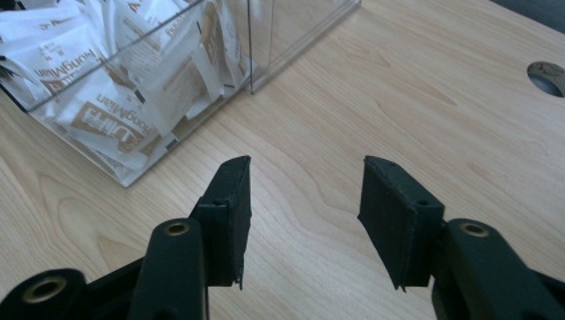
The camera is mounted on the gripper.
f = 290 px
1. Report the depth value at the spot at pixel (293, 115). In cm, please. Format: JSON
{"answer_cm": 25.2}
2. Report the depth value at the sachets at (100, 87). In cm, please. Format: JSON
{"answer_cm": 17.2}
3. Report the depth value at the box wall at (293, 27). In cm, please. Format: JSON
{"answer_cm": 27.4}
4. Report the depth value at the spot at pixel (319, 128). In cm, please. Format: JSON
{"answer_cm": 24.7}
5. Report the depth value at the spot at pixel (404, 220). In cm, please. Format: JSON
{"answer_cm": 7.4}
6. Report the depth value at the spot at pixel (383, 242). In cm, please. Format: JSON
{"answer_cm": 8.7}
